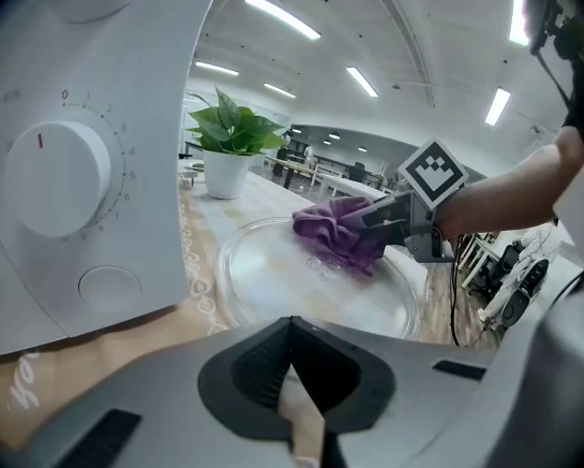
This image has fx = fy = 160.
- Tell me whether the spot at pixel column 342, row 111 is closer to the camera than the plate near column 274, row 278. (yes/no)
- No
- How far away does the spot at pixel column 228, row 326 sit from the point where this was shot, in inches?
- 4.2 inches
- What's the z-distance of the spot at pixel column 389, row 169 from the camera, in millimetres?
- 4069 millimetres
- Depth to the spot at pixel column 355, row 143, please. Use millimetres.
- 4334 millimetres
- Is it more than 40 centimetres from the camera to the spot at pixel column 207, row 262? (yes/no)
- No
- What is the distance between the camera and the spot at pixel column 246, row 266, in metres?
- 0.170 metres
